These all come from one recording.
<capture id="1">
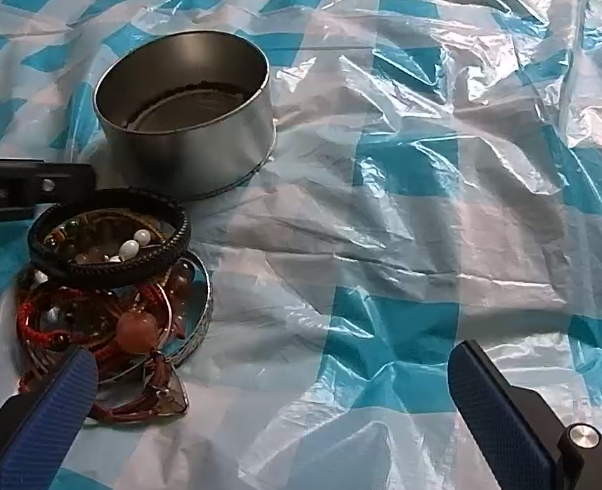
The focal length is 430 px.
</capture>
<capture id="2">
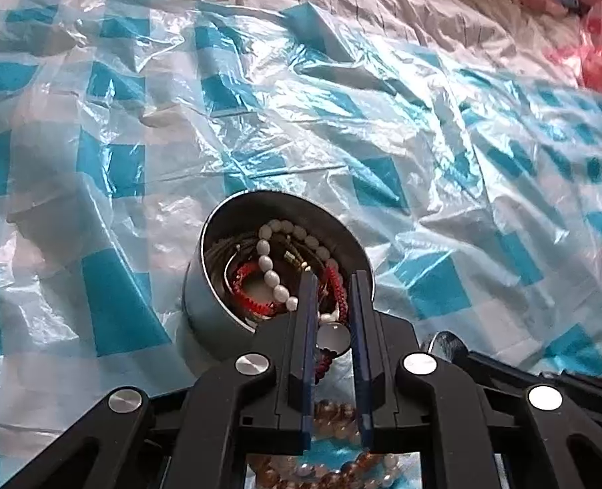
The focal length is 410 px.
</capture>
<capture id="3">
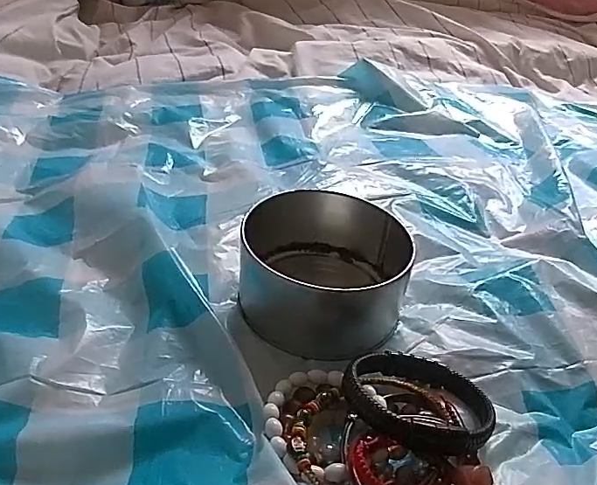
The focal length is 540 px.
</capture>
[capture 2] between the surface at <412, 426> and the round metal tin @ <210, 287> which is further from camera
The round metal tin @ <210, 287>
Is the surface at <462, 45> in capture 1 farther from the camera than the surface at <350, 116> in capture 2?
No
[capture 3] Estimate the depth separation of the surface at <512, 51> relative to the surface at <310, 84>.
16.0 centimetres
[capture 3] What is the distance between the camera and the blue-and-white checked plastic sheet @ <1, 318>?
29.3 centimetres
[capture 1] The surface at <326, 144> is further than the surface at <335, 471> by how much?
11.1 centimetres
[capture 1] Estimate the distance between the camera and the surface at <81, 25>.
36.4 centimetres
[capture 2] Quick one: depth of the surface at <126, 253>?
22.6 centimetres
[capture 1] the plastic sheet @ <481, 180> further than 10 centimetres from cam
Yes
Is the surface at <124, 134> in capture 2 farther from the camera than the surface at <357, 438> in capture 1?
Yes
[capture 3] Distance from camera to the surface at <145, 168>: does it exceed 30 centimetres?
Yes
